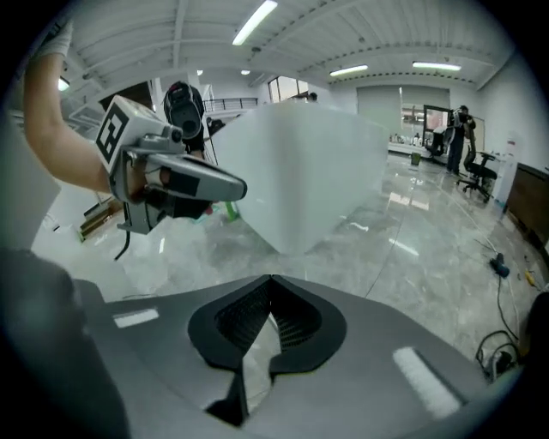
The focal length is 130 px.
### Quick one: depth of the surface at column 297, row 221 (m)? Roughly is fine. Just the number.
0.46

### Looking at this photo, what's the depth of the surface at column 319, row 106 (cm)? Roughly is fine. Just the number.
30

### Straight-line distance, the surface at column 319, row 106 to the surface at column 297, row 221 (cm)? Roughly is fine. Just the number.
38

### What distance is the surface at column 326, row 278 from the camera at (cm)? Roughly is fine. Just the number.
42

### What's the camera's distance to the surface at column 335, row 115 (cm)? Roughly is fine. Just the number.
35

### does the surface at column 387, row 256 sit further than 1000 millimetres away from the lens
no

